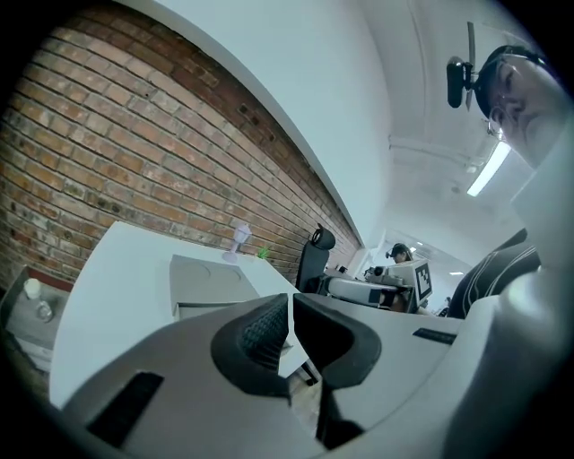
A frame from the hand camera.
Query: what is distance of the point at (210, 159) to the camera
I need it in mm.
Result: 454 millimetres
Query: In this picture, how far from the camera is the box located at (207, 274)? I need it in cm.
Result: 33.7 centimetres
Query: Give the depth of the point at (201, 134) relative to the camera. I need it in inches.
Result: 15.3 inches
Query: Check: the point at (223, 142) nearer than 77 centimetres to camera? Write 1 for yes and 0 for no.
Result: 1
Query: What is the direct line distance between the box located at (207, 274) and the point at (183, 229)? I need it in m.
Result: 0.287 metres
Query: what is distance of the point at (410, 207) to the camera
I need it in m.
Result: 2.431 metres
